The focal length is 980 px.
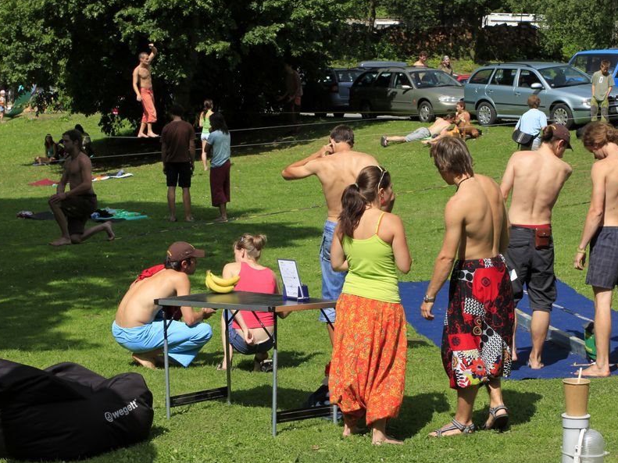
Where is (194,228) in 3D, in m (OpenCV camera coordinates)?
(-1.82, -0.05, 15.62)

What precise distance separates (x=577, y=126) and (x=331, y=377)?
18.3 meters

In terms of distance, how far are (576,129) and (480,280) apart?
18.0 meters

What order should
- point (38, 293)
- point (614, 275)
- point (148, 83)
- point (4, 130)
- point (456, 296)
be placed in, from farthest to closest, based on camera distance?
point (4, 130) > point (148, 83) > point (38, 293) > point (614, 275) > point (456, 296)

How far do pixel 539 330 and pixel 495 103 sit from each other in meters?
17.1

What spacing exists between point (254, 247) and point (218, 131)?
777 centimetres

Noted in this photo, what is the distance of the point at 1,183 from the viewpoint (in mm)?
23143

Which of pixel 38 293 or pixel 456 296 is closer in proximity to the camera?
pixel 456 296

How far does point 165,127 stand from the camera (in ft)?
51.9

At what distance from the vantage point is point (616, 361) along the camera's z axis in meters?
7.97

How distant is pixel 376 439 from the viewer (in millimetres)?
5924

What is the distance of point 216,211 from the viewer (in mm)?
17551

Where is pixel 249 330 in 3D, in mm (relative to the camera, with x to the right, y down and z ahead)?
(-474, 793, 7867)

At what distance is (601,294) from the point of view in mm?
7447

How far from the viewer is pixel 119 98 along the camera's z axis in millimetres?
27496

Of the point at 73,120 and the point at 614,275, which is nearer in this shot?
the point at 614,275

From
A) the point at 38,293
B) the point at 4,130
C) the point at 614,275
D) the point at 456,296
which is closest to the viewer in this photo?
the point at 456,296

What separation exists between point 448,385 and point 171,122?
9.57 m

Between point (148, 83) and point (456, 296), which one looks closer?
point (456, 296)

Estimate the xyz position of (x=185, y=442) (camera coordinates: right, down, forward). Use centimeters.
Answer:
(-77, 131, 614)

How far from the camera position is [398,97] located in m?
27.0

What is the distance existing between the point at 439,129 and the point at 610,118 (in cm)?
490

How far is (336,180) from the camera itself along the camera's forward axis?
727 centimetres
